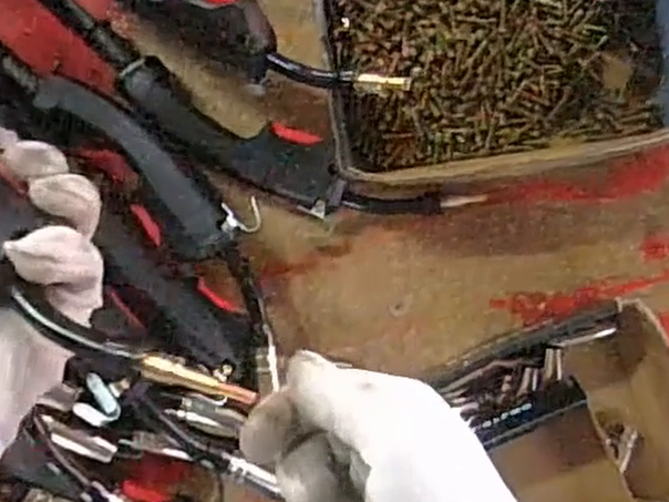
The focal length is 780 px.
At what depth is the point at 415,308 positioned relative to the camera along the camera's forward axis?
0.567 meters

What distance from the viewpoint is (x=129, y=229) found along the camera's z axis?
1.728ft

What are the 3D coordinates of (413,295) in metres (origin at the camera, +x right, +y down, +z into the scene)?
(0.058, 0.032, 0.569)

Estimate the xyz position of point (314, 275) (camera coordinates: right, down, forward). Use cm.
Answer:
(-1.3, 1.7, 56.7)

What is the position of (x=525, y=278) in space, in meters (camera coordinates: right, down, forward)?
(0.141, 0.021, 0.563)

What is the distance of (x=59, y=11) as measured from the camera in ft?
1.826

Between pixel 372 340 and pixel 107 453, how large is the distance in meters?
0.184

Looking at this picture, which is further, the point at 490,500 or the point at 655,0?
the point at 655,0

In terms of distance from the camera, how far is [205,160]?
53.9 centimetres

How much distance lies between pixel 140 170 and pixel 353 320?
17.8 cm

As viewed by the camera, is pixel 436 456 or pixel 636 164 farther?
pixel 636 164

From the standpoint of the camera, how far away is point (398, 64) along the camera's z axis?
1.743 ft

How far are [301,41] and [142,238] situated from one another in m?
0.173

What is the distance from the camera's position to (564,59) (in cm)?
53.6

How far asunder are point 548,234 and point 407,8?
0.632 ft

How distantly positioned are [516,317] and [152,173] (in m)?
0.271

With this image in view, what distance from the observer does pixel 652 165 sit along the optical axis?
21.80 inches

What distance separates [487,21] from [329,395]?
1.028 ft

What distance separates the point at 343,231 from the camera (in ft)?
1.862

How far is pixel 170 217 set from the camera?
0.526 meters

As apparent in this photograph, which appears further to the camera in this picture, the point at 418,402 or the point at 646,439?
the point at 646,439
